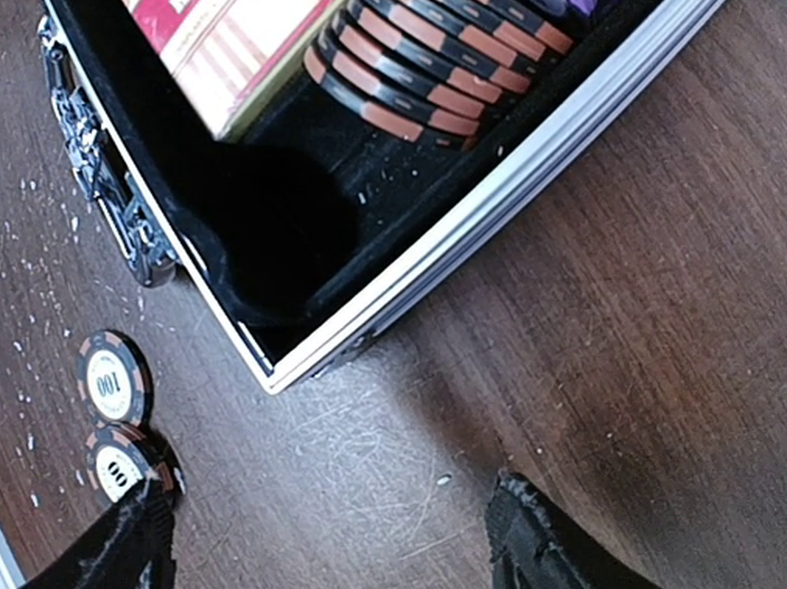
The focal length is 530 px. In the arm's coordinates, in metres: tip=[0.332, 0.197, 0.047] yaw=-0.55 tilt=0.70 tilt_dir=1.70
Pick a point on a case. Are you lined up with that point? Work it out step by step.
Case: pixel (311, 229)
Spot straight below the gripper: (398, 453)
Offset right in the image ≈ -0.018 m
Offset up in the image ≈ 0.057 m
Image right, in the arm's axes = (cos(yaw), sin(yaw)) = (cos(-0.55), sin(-0.55)) = (0.853, -0.523)
Image up, in the arm's axes = (-sin(yaw), cos(yaw)) = (0.523, 0.853)
Move = offset right × image right + offset up × image up = -0.018 × (0.853, -0.523) + 0.057 × (0.523, 0.853) = (0.014, 0.058) m
Target = tip + move = (0.332, 0.197) + (0.014, 0.058) = (0.346, 0.255) m
Length of the move = √(0.014² + 0.058²) = 0.060 m
Lined up (within 0.02 m)? 0.060 ≥ 0.02, so no
